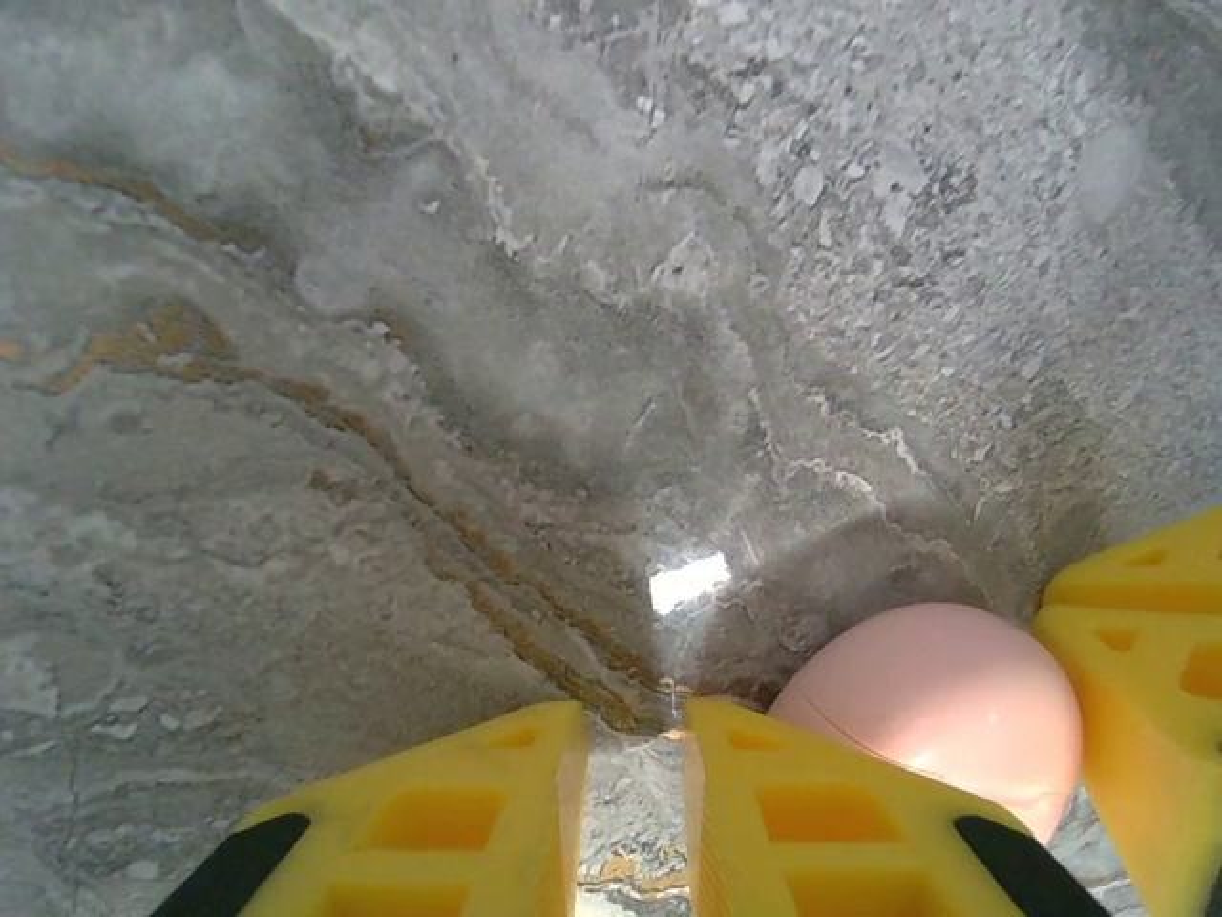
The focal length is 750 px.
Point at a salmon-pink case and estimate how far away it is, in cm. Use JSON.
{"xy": [930, 703], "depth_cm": 9.1}
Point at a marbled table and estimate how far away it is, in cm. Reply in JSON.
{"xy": [384, 383], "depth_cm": 7.1}
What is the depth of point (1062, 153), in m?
0.10
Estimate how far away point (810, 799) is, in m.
0.07
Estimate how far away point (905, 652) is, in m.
0.10
